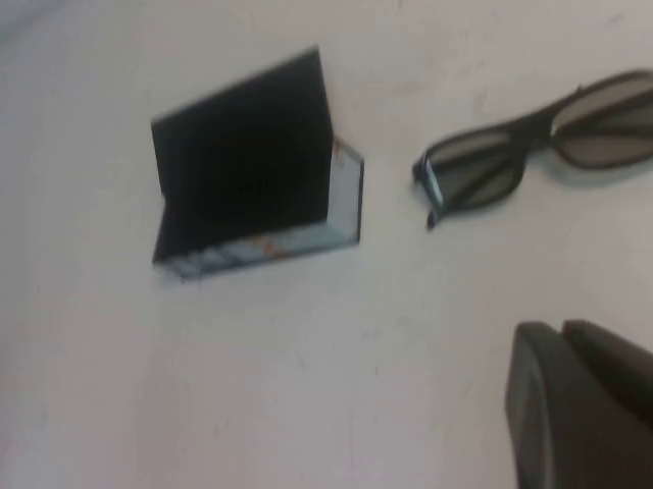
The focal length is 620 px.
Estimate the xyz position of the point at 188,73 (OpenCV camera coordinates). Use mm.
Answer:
(-145, -196, 661)

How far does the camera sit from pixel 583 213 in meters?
0.337

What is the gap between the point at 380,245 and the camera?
0.414m

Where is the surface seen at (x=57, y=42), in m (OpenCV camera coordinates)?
(-0.399, -0.323, 0.935)

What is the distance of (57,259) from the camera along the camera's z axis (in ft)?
2.234

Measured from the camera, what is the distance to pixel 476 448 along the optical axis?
1.062 feet

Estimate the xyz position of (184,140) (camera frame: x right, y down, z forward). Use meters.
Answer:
(-0.112, -0.094, 0.496)

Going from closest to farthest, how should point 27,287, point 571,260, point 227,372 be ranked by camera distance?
point 571,260, point 227,372, point 27,287

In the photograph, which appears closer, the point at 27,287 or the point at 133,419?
the point at 133,419

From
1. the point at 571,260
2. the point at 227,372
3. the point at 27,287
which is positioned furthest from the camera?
the point at 27,287

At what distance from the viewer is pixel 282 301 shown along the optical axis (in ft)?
1.475

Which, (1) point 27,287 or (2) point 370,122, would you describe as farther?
(1) point 27,287

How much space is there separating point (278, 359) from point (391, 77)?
22.6cm

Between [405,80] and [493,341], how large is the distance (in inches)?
8.52

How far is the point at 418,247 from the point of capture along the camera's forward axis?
39.5cm

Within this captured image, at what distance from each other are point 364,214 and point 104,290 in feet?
0.981

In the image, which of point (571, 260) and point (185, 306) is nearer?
point (571, 260)

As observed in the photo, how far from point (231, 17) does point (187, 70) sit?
0.236ft

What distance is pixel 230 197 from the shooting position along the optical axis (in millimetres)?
457

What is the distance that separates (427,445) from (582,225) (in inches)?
5.75

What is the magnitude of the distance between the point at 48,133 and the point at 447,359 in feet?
2.241

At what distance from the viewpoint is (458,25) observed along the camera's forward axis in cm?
45.0

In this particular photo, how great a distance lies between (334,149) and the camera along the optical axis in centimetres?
41.5
